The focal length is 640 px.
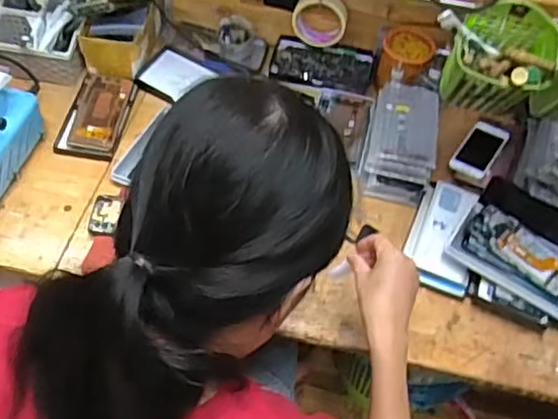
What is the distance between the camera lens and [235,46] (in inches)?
43.19

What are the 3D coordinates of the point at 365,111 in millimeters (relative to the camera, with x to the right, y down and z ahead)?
(142, -161, 1053)

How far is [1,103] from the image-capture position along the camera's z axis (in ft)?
2.941

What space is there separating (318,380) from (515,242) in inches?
24.18

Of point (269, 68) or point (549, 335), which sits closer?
point (549, 335)

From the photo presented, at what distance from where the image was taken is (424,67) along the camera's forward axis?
1021 mm

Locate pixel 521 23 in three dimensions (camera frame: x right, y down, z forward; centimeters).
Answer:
(25.2, -19.3, 67.4)

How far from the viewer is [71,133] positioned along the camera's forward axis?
98.9 cm

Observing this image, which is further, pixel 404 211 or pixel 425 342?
pixel 404 211

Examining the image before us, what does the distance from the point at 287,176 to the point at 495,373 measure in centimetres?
54.0

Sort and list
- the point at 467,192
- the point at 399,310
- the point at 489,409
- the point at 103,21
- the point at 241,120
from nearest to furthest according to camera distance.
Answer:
the point at 241,120 → the point at 399,310 → the point at 467,192 → the point at 103,21 → the point at 489,409

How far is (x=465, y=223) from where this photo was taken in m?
0.884

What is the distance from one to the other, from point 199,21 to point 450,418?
0.954m

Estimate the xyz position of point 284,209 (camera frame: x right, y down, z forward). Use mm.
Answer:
(3, 0, 416)

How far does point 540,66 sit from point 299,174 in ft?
1.199

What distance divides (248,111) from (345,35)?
711 millimetres

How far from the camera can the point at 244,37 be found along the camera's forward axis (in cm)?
109.4

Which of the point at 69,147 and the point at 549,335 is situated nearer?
the point at 549,335

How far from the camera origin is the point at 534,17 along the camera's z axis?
2.162ft

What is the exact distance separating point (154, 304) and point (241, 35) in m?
0.748

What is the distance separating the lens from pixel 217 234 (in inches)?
16.33

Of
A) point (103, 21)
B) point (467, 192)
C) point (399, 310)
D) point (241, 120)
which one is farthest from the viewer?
point (103, 21)

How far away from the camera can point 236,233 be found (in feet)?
1.366
